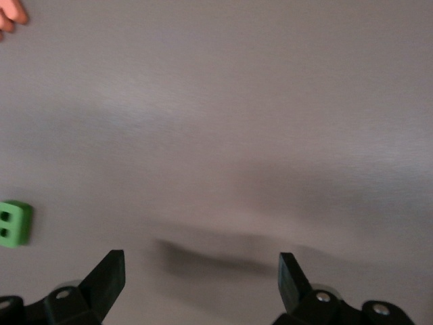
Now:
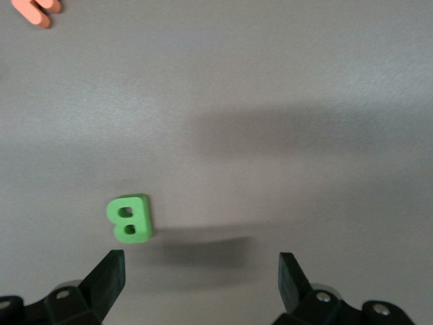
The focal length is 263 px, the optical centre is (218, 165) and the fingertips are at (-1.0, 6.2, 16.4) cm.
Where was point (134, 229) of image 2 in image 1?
[5, 233]
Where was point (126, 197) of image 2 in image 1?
[11, 204]
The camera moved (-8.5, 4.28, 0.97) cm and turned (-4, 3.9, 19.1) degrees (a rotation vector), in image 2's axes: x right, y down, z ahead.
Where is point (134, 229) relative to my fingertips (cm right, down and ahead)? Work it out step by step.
Same point in image 1: (5, 233)
Lens distortion: small
Corrected for the turn = (5, 233) rotated by (4, -3.9, -19.1) degrees = (13, 288)
Parallax in x = 13 - 134 = -121 px
Pixels from centre = 13 - 218 = -205 px
Depth = (focal length * move right - pixels from centre * move ahead) / parallax = (263 * (-8.5) - (-205) * 0.97) / (-121) = (-2235.5 - (-198.85)) / (-121) = -2036.65 / (-121) = 16.8 cm
Right of the camera = (x - centre x) * depth / focal length = (134 - 218) * 16.8 / 263 = -5.4 cm
Down from the camera = (y - centre y) * depth / focal length = (229 - 165) * 16.8 / 263 = 4.1 cm
Offset = (right, down, depth) - fingertips = (-5.4, 4.1, 16.8) - (-1.0, 6.2, 16.4) = (-4.4, -2.1, 0.4) cm
Between the fingers? no
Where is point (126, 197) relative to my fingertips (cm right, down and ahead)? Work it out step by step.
Same point in image 1: (11, 204)
Lens distortion: small
Corrected for the turn = (11, 204) rotated by (4, -3.9, -19.1) degrees = (7, 258)
Parallax in x = 7 - 126 = -119 px
Pixels from centre = 7 - 218 = -211 px
Depth = (focal length * move right - pixels from centre * move ahead) / parallax = (263 * (-8.5) - (-211) * 0.97) / (-119) = (-2235.5 - (-204.67)) / (-119) = -2030.83 / (-119) = 17.1 cm
Right of the camera = (x - centre x) * depth / focal length = (126 - 218) * 17.1 / 263 = -6.0 cm
Down from the camera = (y - centre y) * depth / focal length = (197 - 165) * 17.1 / 263 = 2.1 cm
Offset = (right, down, depth) - fingertips = (-6.0, 2.1, 17.1) - (-1.0, 6.2, 16.4) = (-5.0, -4.1, 0.7) cm
Between the fingers? no
